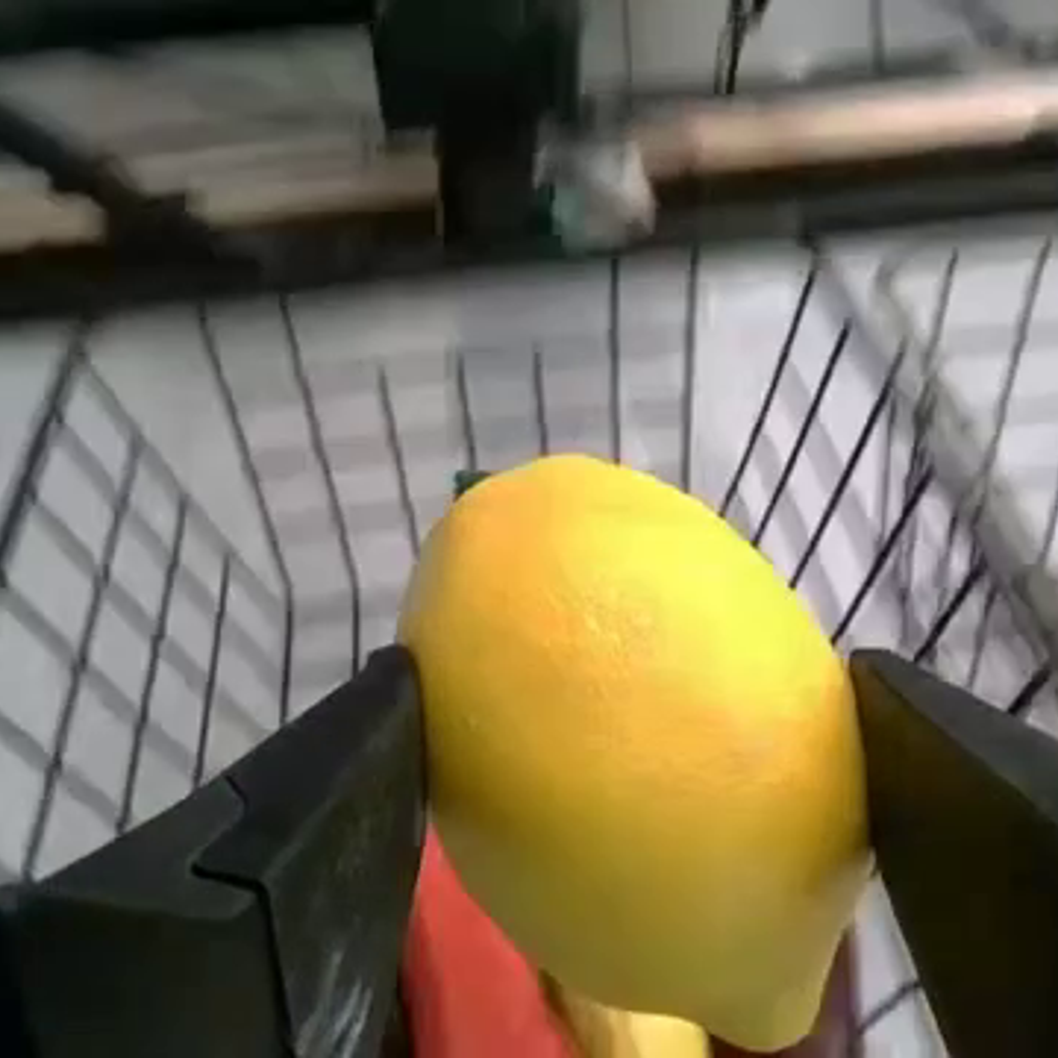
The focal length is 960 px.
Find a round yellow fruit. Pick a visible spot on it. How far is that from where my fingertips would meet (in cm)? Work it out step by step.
Where the fingertips would meet: pixel (635, 696), depth ≈ 10.9 cm
Round yellow fruit: pixel (645, 759), depth ≈ 9.1 cm
Forward = object depth - fingertip depth = 9.1 - 10.9 = -1.8 cm
Right of the fingertips ≈ -0.1 cm
Down from the fingertips ≈ 0.3 cm
Distance = √(forward² + right² + down²) = √((-1.8)² + (-0.1)² + 0.3²) = 1.8 cm
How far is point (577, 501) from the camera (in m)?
0.107
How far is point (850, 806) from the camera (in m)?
0.094
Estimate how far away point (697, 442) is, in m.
0.429
